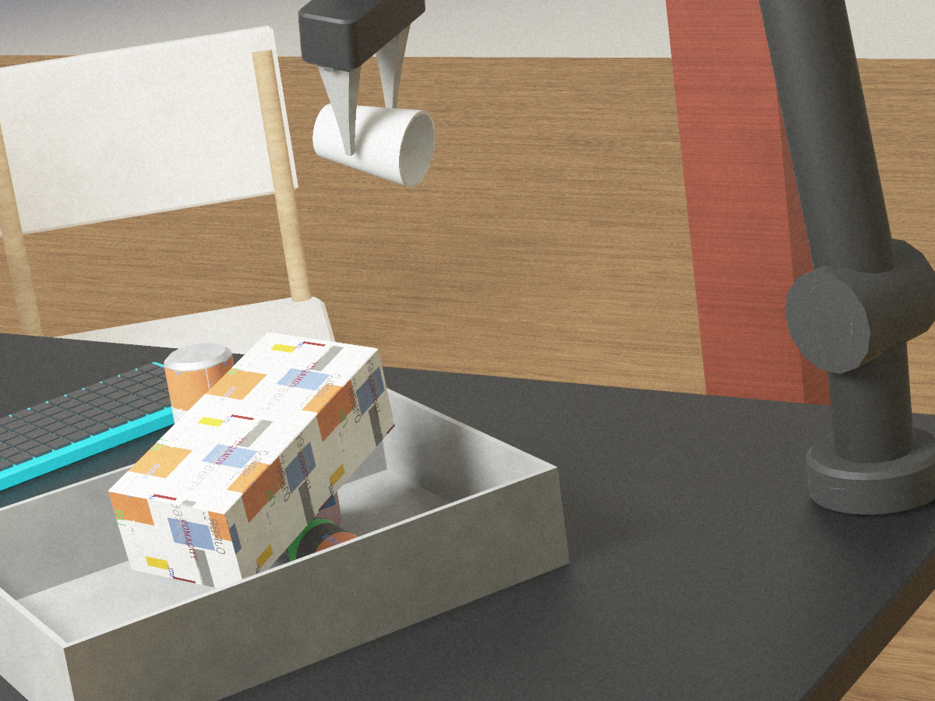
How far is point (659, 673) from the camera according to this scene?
4.996 feet

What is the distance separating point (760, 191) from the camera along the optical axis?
9.220 feet

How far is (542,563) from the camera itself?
66.40 inches

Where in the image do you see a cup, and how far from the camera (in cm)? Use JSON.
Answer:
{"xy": [381, 142], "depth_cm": 201.4}

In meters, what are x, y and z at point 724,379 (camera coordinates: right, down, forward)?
(0.318, 0.036, 2.930)

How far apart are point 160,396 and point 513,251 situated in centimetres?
293.6

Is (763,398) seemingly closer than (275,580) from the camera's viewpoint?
No

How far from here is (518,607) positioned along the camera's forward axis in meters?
1.64

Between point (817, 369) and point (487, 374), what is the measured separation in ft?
4.79

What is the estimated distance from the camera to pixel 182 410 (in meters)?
1.82

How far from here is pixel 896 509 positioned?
5.572ft

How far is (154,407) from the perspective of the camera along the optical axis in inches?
81.73

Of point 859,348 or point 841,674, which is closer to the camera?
point 841,674

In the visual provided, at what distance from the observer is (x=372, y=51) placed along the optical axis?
6.427 ft

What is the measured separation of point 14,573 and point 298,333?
147.3 cm

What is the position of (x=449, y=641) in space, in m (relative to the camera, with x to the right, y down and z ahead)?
(-0.012, 0.198, 1.606)

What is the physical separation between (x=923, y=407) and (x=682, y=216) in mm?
1293
